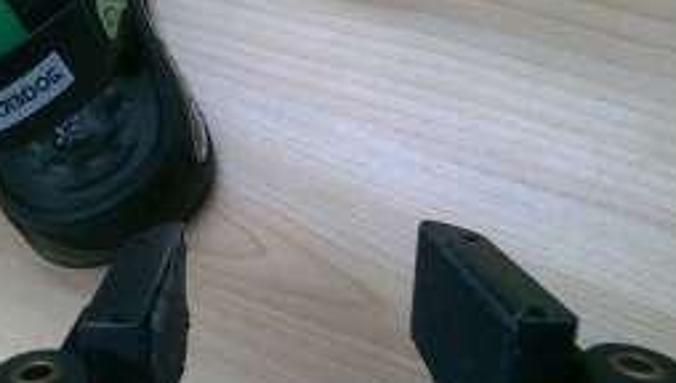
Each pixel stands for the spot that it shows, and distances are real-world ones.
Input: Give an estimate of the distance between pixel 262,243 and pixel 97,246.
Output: approximately 5.3 centimeters
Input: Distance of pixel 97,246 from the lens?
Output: approximately 16.6 centimeters
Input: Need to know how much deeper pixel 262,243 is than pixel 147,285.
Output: approximately 11.3 centimeters
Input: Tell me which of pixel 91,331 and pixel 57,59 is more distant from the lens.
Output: pixel 57,59
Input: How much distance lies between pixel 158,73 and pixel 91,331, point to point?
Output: approximately 12.5 centimeters
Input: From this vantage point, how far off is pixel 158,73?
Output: approximately 17.7 centimeters
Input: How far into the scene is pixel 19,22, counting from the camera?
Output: approximately 11.8 centimeters
